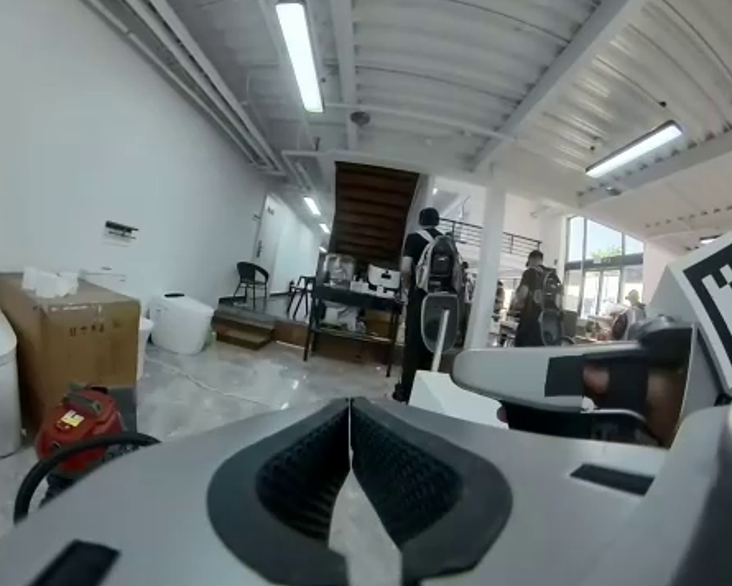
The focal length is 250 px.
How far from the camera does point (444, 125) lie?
8.235ft

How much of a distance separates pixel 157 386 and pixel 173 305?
85.9cm

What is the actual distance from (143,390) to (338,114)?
3274 mm

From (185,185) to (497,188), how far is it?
3.889m

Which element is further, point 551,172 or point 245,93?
point 551,172

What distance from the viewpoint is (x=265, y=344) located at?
2887mm

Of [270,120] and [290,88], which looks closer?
[290,88]

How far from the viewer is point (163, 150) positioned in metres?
1.670

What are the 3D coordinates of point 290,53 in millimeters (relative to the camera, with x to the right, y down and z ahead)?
(-516, -1732, 1302)

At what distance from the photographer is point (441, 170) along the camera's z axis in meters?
3.096

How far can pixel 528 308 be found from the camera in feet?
8.677

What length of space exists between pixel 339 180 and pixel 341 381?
2.998 metres

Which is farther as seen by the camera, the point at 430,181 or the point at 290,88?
the point at 430,181

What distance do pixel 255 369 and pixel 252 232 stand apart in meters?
2.686

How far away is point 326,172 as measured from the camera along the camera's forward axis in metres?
3.656

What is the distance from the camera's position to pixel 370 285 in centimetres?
395.9

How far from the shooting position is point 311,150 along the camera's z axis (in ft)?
10.155

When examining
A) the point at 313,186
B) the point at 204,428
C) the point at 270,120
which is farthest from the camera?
the point at 313,186

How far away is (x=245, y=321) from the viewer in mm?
2959

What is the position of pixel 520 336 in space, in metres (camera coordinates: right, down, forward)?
(1.830, 0.527, 2.721)

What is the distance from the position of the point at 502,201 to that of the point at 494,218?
0.279m

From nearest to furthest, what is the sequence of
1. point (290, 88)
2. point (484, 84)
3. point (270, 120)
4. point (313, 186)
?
point (484, 84)
point (290, 88)
point (270, 120)
point (313, 186)

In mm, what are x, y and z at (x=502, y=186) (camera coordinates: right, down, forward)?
(1929, -1455, 3108)
